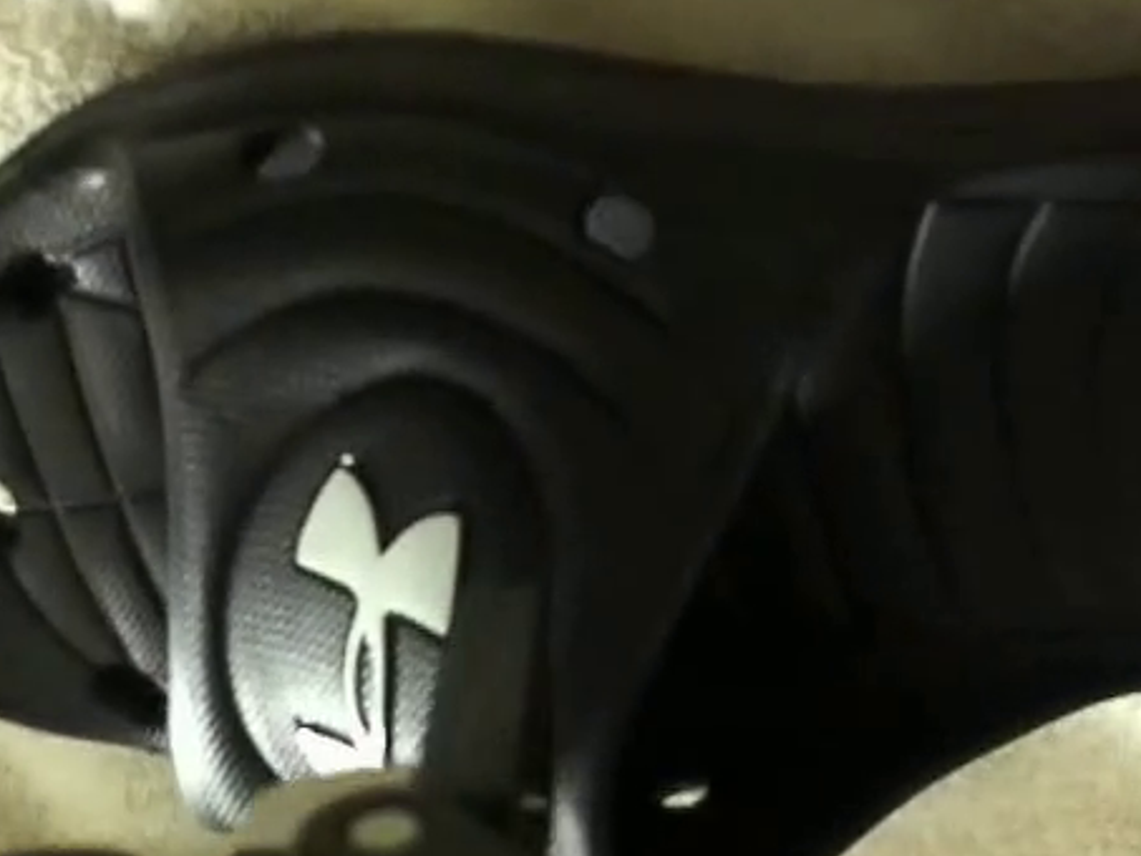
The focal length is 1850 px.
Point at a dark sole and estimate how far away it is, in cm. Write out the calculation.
Pixel: (970, 406)
Opposite edges: (903, 797), (915, 92)
Size in pixels = sqrt((915 - 903)**2 + (797 - 92)**2) = 705 px
Actual size ~ 9.7 cm
Depth = focal length * actual size / size in pixels = 1850 * 9.7 / 705 = 25.5 cm
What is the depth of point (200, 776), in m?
0.266
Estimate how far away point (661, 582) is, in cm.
21.6
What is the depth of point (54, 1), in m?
0.263
